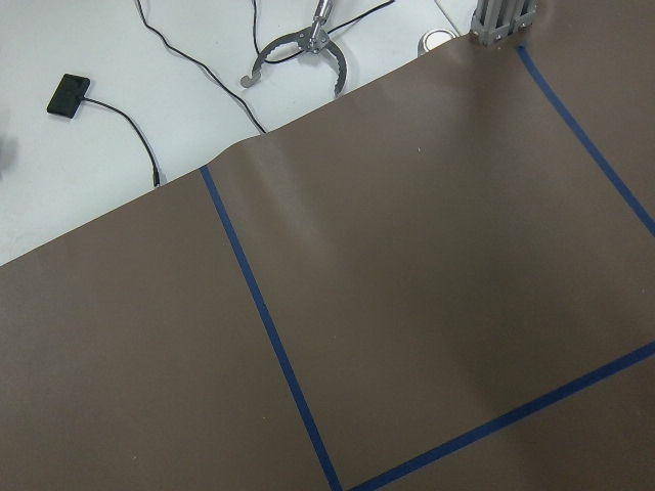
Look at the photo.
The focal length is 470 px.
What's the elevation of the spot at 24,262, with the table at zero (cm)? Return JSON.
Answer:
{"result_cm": 0.0}
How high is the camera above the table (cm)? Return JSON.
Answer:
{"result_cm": 50.2}
